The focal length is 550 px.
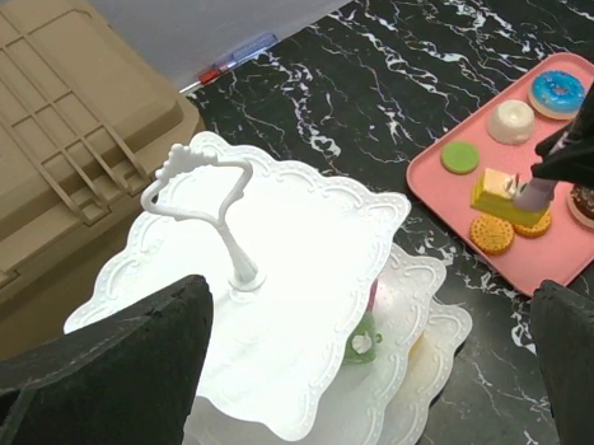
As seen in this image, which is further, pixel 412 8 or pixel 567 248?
pixel 412 8

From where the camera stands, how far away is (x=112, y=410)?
0.100m

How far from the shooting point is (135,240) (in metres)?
0.336

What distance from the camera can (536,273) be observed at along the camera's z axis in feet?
1.807

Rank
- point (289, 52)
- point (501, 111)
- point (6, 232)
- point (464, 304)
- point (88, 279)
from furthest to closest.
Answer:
1. point (289, 52)
2. point (501, 111)
3. point (464, 304)
4. point (88, 279)
5. point (6, 232)

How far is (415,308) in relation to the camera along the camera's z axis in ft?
1.351

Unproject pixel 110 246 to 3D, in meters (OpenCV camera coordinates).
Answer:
(-0.154, 0.020, 0.489)

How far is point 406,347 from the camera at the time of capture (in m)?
0.396

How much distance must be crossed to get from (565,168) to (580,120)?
3.9 cm

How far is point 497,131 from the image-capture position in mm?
629

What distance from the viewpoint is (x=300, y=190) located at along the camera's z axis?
33.8 cm

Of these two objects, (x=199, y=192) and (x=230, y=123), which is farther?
(x=230, y=123)

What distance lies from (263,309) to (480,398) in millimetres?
300

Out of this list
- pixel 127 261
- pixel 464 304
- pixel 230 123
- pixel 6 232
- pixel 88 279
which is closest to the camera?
pixel 127 261

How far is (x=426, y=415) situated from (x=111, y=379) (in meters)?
0.439

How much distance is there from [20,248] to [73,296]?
94 millimetres

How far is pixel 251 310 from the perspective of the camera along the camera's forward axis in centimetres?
31.0

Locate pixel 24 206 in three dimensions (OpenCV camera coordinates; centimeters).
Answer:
(-19.3, -1.2, 42.5)

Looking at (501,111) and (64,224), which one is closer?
(64,224)

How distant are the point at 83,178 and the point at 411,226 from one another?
0.334m

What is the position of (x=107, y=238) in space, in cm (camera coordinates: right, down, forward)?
(-15.3, 1.3, 47.8)

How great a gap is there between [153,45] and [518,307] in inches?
20.61

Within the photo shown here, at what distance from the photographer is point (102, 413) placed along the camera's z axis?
0.097 metres
